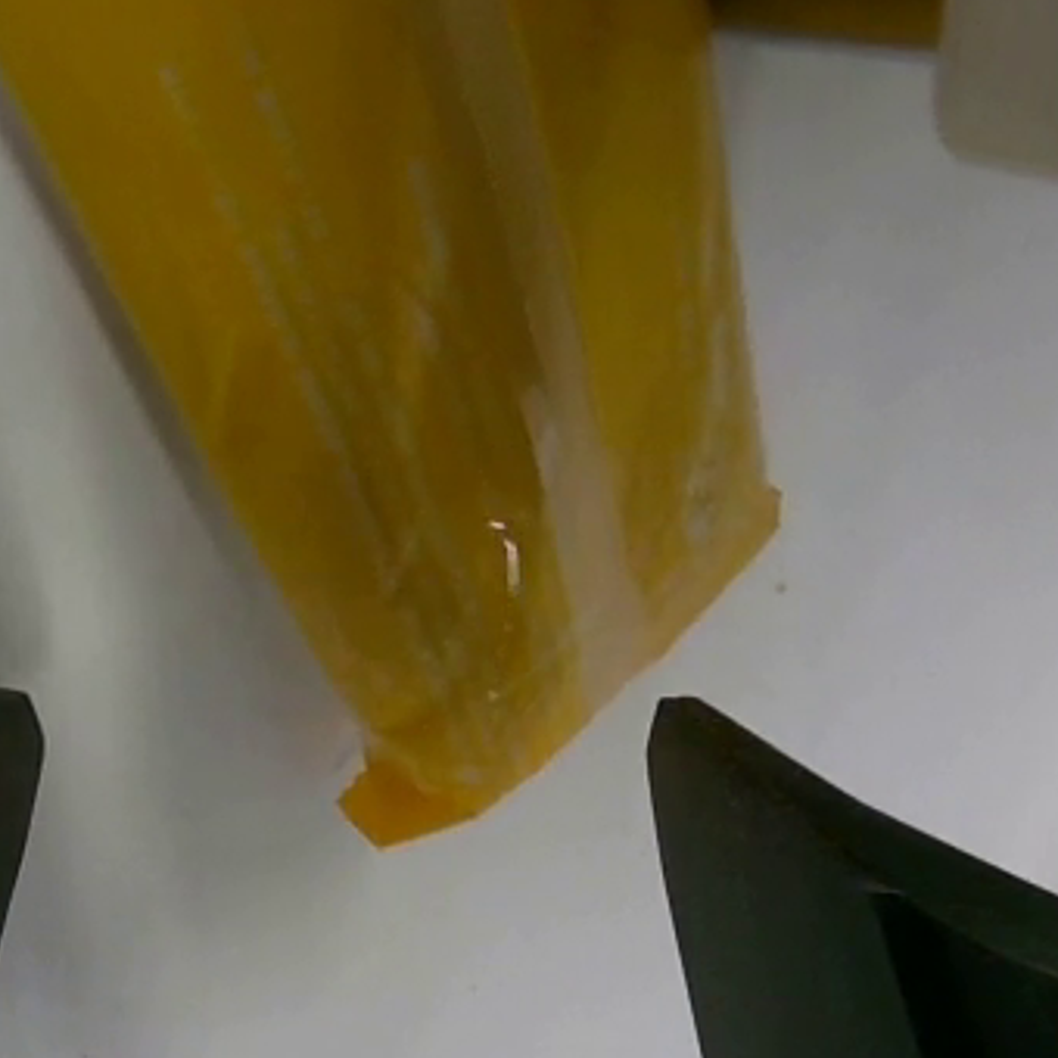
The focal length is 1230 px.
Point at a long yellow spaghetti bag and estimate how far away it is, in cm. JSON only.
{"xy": [362, 88], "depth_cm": 12.0}
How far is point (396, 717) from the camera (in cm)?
16.8
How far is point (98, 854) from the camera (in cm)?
17.8
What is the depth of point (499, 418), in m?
0.148
